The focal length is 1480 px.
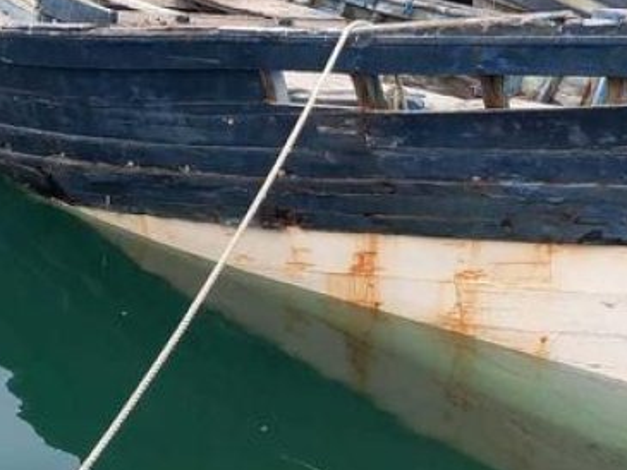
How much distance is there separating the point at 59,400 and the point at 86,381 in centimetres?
25

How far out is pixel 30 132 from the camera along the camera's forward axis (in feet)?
26.1

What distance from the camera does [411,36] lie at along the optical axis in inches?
248

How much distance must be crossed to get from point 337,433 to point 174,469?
0.77 meters

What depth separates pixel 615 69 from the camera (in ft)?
19.6

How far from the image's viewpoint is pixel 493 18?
648 cm

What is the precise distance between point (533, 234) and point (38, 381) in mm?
2344

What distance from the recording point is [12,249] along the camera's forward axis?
837 cm

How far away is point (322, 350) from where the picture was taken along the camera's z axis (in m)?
7.07

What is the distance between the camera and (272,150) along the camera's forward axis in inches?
269

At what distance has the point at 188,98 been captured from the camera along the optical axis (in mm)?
6989

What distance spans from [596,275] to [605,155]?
541mm

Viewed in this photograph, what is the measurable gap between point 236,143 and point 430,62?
1122 mm

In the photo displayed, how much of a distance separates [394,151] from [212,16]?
2837mm

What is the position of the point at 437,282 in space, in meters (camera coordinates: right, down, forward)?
(0.54, 0.21, 6.70)

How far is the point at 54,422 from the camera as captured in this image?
21.1 ft

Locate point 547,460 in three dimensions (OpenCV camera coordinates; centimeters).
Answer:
(96, 93, 635)

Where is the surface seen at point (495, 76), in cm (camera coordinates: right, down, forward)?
(76, -67, 627)
